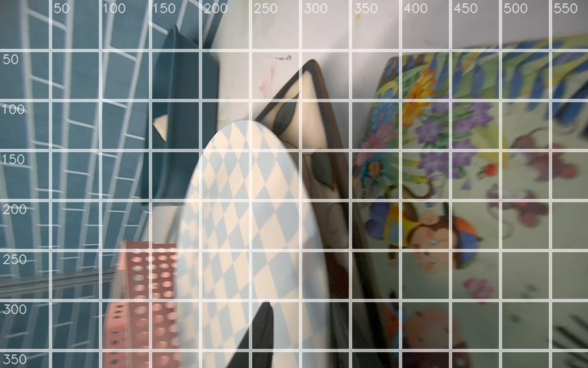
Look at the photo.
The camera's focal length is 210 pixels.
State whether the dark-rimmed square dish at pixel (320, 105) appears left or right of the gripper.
right
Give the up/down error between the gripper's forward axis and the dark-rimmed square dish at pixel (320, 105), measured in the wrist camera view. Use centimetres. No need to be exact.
8 up
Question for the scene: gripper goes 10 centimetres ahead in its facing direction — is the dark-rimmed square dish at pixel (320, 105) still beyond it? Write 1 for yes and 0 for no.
0
